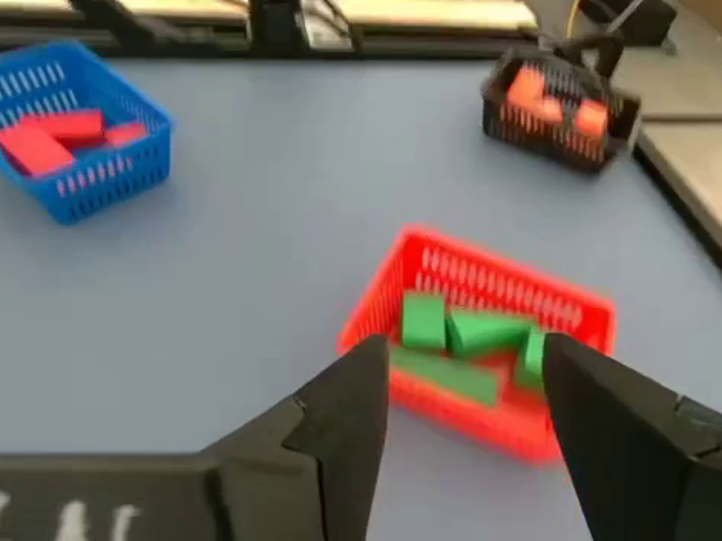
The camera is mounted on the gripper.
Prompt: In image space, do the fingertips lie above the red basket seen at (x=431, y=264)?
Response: no

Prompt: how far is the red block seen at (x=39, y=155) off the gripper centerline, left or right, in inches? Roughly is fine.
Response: left: 11

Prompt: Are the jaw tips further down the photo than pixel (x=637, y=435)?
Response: no

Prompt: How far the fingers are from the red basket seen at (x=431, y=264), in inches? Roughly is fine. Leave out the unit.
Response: 10

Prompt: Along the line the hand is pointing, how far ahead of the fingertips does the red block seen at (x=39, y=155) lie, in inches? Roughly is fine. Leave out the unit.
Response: 11

